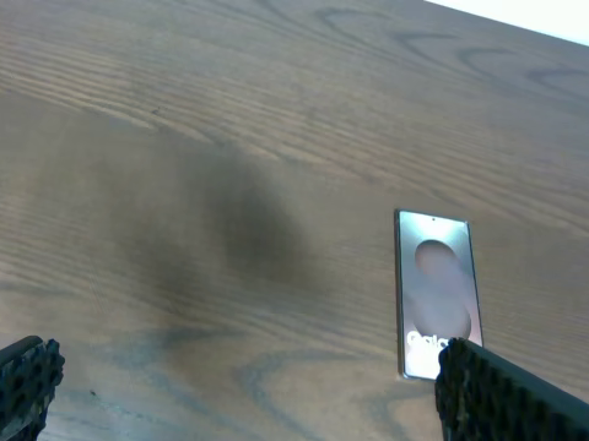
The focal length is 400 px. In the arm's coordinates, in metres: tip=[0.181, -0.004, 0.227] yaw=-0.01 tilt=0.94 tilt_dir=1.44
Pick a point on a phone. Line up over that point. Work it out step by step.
Phone: at (438, 316)
Going straight down, the gripper lands at: (195, 403)
Offset right in the image: about 0.218 m
Offset up in the image: about 0.077 m
Image right, in the arm's axes = (cos(yaw), sin(yaw)) = (cos(-0.01), sin(-0.01)) = (1.000, -0.010)
Image up, in the arm's axes = (-sin(yaw), cos(yaw)) = (0.010, 1.000)
Move = offset right * image right + offset up * image up = 0.218 * (1.000, -0.010) + 0.077 * (0.010, 1.000) = (0.219, 0.075) m
Target = tip + move = (0.181, -0.004) + (0.219, 0.075) = (0.400, 0.071) m
Length of the move = sqrt(0.219^2 + 0.075^2) = 0.231 m
Already lined up (within 0.02 m)? 0.231 >= 0.02, so no
